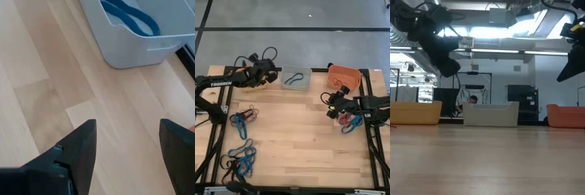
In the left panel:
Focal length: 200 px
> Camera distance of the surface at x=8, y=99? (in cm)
Roughly 23.6 cm.
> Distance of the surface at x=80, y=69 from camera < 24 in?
Yep
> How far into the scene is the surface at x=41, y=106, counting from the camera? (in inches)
That's 9.6 in.
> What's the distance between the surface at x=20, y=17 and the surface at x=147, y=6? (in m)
I get 0.231 m.
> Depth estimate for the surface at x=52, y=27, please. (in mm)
About 303 mm.
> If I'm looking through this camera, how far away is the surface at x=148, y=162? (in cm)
It's about 25.4 cm away.
